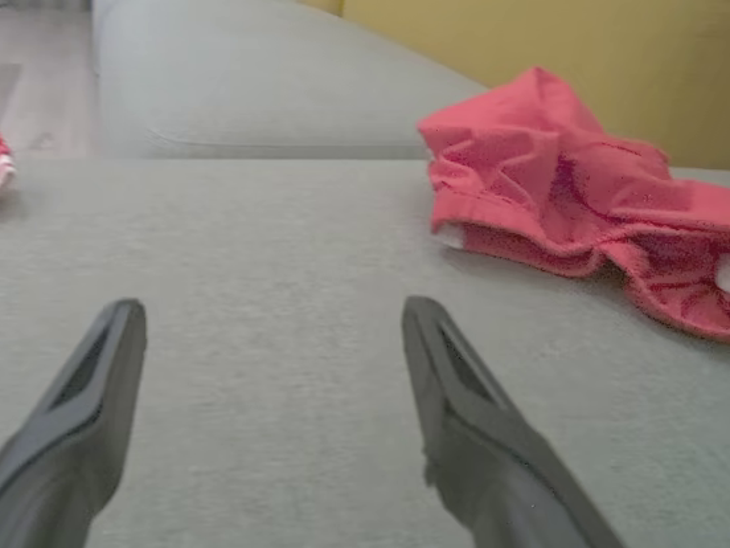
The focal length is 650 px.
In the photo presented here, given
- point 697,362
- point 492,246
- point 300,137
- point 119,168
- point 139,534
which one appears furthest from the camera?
point 300,137

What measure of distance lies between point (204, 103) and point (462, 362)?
67.9 centimetres

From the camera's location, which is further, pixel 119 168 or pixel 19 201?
pixel 119 168

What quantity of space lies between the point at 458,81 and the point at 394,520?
2.841 ft

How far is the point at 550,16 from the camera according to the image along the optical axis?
96.5cm

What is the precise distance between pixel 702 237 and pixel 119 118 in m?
0.644

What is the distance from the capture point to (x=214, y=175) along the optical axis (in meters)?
0.439

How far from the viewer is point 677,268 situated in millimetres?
367

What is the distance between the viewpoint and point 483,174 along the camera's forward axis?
1.204ft

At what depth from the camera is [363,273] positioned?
34.0 cm

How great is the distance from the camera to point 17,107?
1.712 m

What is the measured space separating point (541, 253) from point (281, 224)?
14.6cm

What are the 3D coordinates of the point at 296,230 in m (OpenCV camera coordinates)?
(-0.040, -0.025, 0.372)

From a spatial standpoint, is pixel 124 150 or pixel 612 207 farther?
pixel 124 150

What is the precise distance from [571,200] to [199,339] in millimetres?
223

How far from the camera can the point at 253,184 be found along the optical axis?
432mm

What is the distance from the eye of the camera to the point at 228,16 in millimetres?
1174

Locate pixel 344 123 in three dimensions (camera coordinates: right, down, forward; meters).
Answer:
(-0.025, -0.169, 0.731)

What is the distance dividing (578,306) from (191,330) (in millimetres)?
196

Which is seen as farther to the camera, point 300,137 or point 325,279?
point 300,137

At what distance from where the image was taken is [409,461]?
0.788 feet

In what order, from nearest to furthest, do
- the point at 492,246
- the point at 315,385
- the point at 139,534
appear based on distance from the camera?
the point at 139,534
the point at 315,385
the point at 492,246

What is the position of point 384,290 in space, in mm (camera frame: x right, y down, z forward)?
(9, 8, 329)
